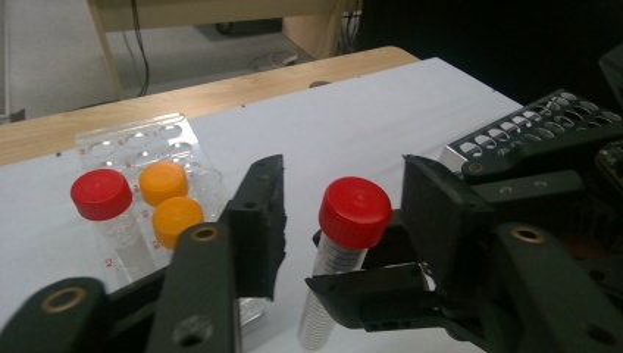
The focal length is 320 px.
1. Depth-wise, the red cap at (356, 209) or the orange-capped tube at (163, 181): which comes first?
the red cap
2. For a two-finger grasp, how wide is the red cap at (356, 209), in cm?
2.0 cm
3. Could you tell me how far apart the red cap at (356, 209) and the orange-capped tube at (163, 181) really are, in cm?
9.6 cm
